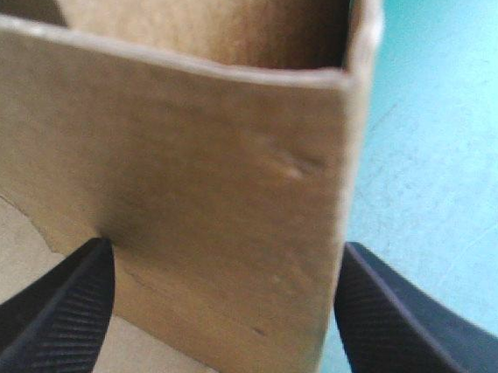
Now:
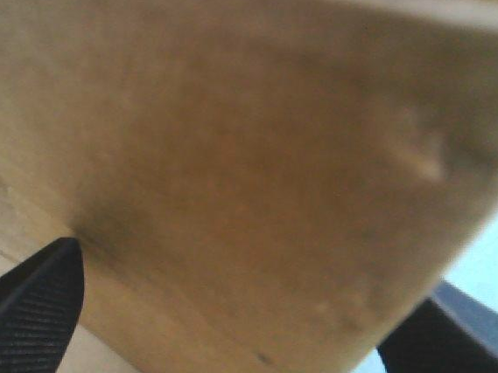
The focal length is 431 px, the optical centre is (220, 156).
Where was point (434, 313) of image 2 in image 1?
on the gripper
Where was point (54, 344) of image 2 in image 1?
on the gripper
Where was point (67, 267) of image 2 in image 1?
on the gripper
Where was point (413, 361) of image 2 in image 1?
on the gripper
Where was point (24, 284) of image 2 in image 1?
on the gripper
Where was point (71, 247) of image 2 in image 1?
on the gripper
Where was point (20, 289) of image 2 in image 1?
on the gripper
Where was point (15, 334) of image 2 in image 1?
on the gripper
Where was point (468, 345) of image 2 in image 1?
on the gripper
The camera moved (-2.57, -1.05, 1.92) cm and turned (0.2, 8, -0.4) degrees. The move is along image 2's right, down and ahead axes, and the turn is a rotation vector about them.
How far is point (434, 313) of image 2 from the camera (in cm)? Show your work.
In image 1: it moves with the camera, so can't triangulate
Depth by eye: about 8.8 cm
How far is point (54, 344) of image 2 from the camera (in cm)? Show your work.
In image 1: it moves with the camera, so can't triangulate
Depth by eye: about 10.4 cm
